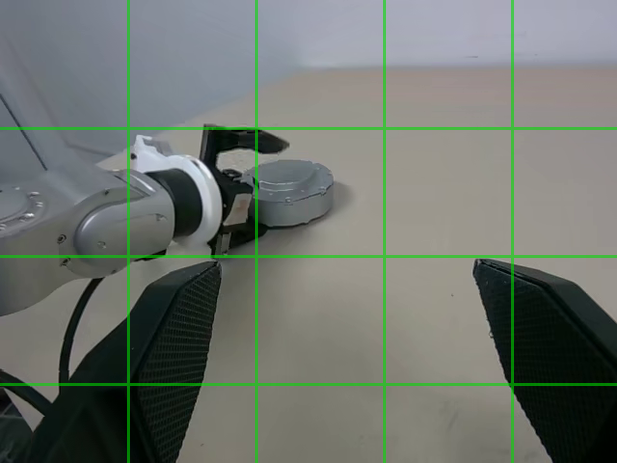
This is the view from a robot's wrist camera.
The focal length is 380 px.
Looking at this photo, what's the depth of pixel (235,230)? The depth of pixel (235,230) is 0.311 m.
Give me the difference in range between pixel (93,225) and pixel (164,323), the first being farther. Behind pixel (164,323), at a greater camera distance, sits pixel (93,225), by 0.134 m.
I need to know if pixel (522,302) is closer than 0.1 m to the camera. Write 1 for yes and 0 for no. 1
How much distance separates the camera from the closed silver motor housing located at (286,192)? The depth of the closed silver motor housing located at (286,192) is 0.335 m.
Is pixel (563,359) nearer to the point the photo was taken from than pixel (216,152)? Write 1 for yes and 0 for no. 1
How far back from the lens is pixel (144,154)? From the lens, pixel (144,154) is about 0.280 m away.
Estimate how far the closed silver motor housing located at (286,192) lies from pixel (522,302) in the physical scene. The straight-line distance between pixel (522,302) and the closed silver motor housing located at (286,192) is 0.267 m.
